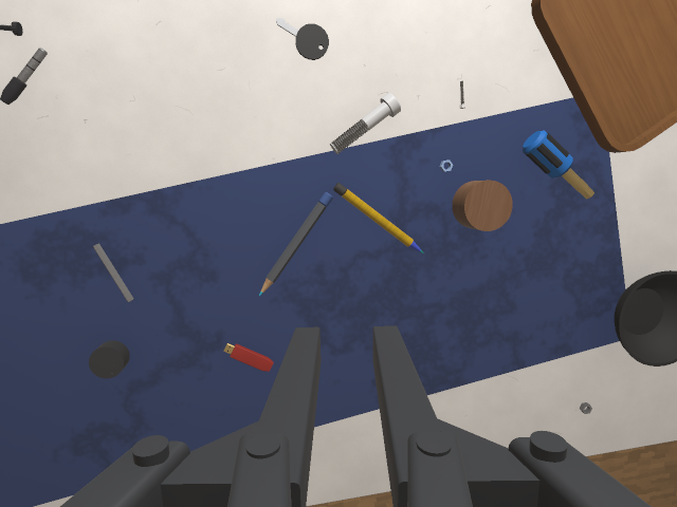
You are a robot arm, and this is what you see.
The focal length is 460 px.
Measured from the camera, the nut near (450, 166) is 40.9 cm away.
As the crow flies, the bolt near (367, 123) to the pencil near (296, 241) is 11.6 cm.
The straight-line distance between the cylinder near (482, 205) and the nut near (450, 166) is 4.7 cm.
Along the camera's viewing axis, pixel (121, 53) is 36.4 cm out.
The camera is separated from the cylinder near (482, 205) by 39.3 cm.
